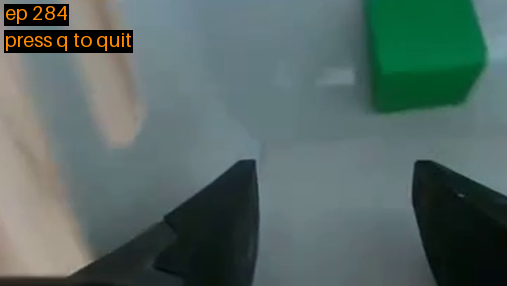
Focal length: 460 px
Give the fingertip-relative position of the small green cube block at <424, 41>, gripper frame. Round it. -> 3 centimeters right; 2 centimeters up; 4 centimeters forward
